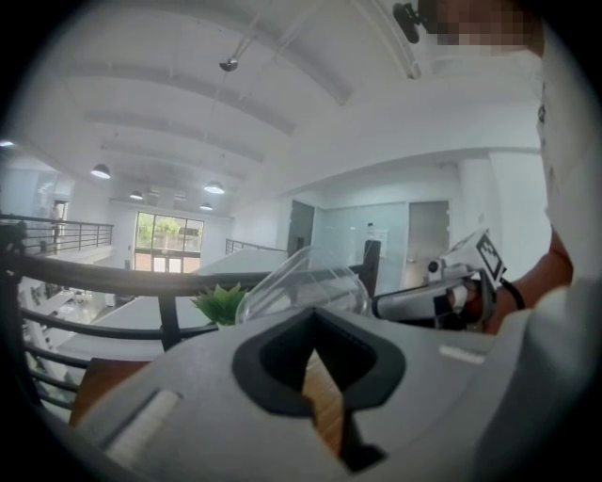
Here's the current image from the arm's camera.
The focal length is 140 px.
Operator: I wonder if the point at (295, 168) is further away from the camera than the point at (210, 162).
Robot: nope
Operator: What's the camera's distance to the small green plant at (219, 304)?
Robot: 0.33 metres
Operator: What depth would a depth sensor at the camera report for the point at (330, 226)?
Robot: 4.48 metres
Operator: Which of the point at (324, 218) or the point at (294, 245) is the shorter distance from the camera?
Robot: the point at (294, 245)
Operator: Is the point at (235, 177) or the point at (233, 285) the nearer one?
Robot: the point at (233, 285)
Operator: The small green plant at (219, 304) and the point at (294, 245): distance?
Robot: 2.32 metres
